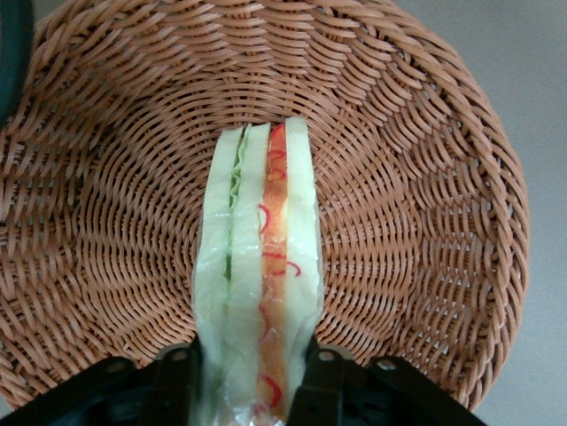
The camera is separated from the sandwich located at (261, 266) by 13 cm.
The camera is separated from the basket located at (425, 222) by 20 cm.
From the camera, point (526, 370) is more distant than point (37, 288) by 4 cm.
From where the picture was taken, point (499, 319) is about 17 cm away.
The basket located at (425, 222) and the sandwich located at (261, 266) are 12 cm apart.
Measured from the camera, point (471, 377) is 18 cm away.
